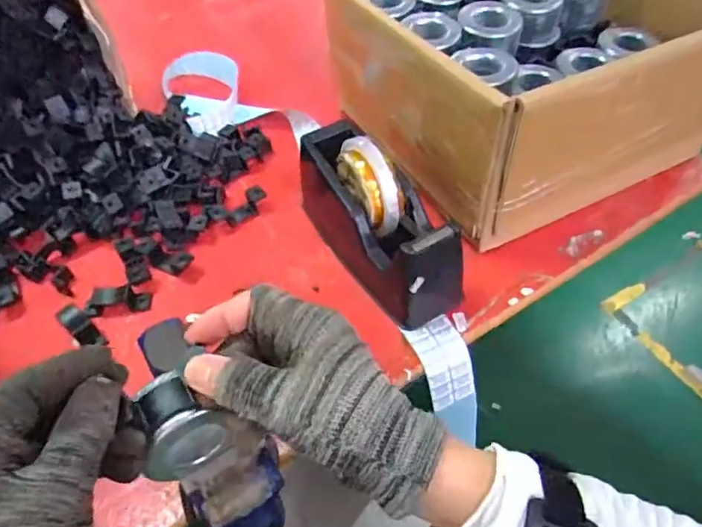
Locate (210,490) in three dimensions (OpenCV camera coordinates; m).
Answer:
(-0.083, 0.135, 0.316)

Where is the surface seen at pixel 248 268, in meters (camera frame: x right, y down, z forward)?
(-0.104, 0.005, 0.543)

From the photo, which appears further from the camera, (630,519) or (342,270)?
(342,270)

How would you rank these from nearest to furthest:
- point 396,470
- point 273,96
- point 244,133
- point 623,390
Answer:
point 396,470, point 244,133, point 273,96, point 623,390

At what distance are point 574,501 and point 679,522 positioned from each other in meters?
0.056

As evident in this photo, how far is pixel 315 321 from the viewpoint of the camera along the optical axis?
0.271 m

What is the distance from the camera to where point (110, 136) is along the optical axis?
1.960 feet

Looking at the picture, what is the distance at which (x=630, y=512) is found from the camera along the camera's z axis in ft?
0.842

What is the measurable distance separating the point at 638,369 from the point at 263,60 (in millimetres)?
1136

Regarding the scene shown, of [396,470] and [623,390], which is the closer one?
[396,470]

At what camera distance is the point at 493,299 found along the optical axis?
50.1cm

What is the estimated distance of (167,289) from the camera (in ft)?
1.755

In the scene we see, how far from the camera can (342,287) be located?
0.513 meters

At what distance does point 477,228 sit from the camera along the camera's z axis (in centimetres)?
50.8

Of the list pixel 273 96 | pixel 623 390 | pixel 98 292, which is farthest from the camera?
pixel 623 390

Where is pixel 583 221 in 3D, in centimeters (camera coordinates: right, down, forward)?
(24.3, -4.4, 55.7)

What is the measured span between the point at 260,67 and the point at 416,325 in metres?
0.561

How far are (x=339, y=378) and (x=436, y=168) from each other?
1.043 feet

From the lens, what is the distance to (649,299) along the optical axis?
1391mm

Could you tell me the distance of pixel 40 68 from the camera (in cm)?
60.0

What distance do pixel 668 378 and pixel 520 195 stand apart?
107.4 centimetres

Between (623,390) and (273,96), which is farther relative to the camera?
(623,390)

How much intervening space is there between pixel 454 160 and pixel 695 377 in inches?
45.37
